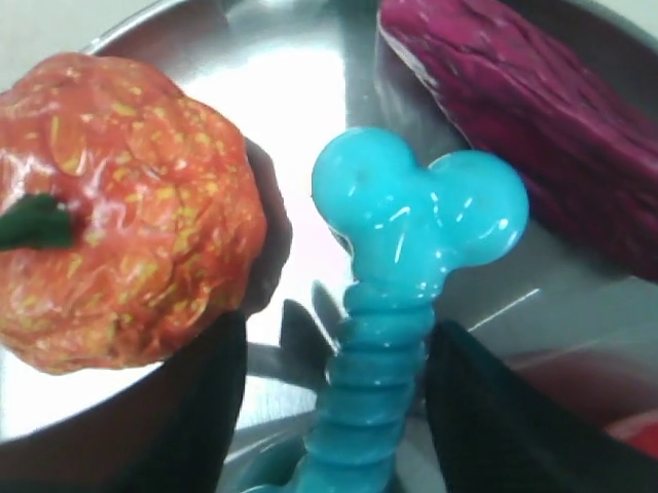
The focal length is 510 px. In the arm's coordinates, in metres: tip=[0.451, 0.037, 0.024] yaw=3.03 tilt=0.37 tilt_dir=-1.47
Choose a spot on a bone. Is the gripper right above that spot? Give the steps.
Bone: pixel (387, 348)
Spot straight below the gripper: (336, 359)
Gap right in the image ≈ 0.013 m
Gap up in the image ≈ 0.003 m
Image right, in the arm's axes = (cos(yaw), sin(yaw)) = (cos(3.03), sin(3.03)) = (-0.994, 0.111)
Image up, in the arm's axes = (-sin(yaw), cos(yaw)) = (-0.111, -0.994)
Move = gap right * image right + gap up * image up = 0.013 * (-0.994, 0.111) + 0.003 * (-0.111, -0.994) = (-0.013, -0.002) m
Target = tip + move = (0.451, 0.037) + (-0.013, -0.002) = (0.438, 0.035) m
Distance to move = sqrt((-0.013)^2 + (-0.002)^2) = 0.013 m
Lined up (within 0.02 m)? 0.013 < 0.02, so yes
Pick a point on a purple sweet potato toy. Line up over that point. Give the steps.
Purple sweet potato toy: pixel (535, 134)
Spot straight below the gripper: (336, 359)
Gap right in the image ≈ 0.049 m
Gap up in the image ≈ 0.058 m
Image right, in the arm's axes = (cos(yaw), sin(yaw)) = (cos(3.03), sin(3.03)) = (-0.994, 0.111)
Image up, in the arm's axes = (-sin(yaw), cos(yaw)) = (-0.111, -0.994)
Move = gap right * image right + gap up * image up = 0.049 * (-0.994, 0.111) + 0.058 * (-0.111, -0.994) = (-0.055, -0.052) m
Target = tip + move = (0.451, 0.037) + (-0.055, -0.052) = (0.396, -0.015) m
Distance to move = sqrt((-0.055)^2 + (-0.052)^2) = 0.076 m
Lined up before the move (within 0.02 m)? 0.076 >= 0.02, so no
